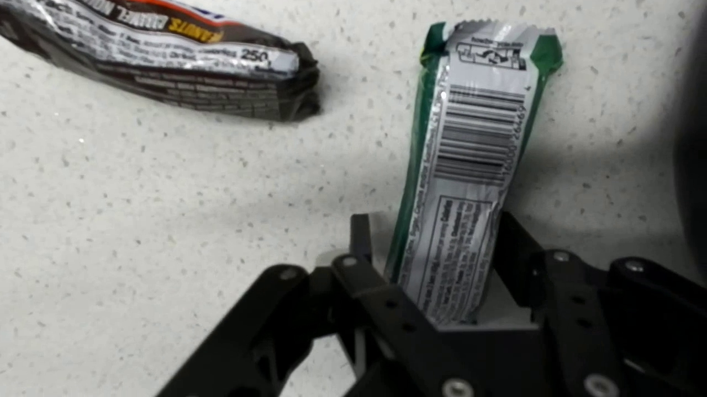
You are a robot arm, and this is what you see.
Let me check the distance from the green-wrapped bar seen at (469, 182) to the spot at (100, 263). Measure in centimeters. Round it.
Roughly 17 cm in a straight line.
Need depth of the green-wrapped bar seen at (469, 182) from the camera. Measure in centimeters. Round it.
14 cm.
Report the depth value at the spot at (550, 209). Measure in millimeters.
About 168 mm from the camera.
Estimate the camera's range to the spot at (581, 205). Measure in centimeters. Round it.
Estimated at 17 cm.
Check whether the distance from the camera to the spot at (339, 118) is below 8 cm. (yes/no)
No.
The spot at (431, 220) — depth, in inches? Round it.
Looks like 6 in.
